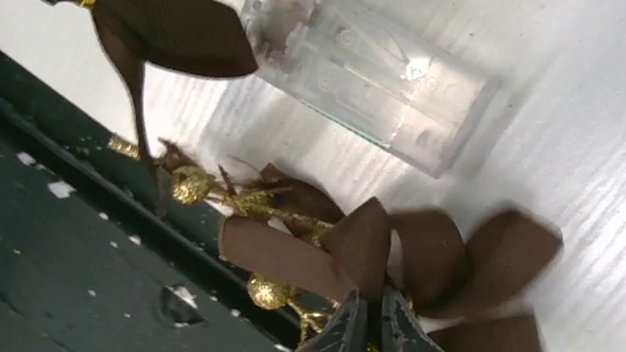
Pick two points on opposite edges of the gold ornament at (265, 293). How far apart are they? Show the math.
Real span ≈ 1.4 cm
Opposite edges: (248, 288), (288, 301)
Apparent span = √((288 − 248)² + (301 − 288)²) = 42 px
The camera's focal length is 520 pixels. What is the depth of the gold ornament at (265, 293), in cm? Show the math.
Depth = focal length × real span ÷ apparent span = 520 × 1.4 ÷ 42 = 17.3 cm
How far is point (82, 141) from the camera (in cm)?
19.6
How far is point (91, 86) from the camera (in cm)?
19.1
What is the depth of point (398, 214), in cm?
16.7
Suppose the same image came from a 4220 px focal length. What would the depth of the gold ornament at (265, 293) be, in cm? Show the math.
Depth = focal length × real span ÷ apparent span = 4220 × 1.4 ÷ 42 = 140.7 cm
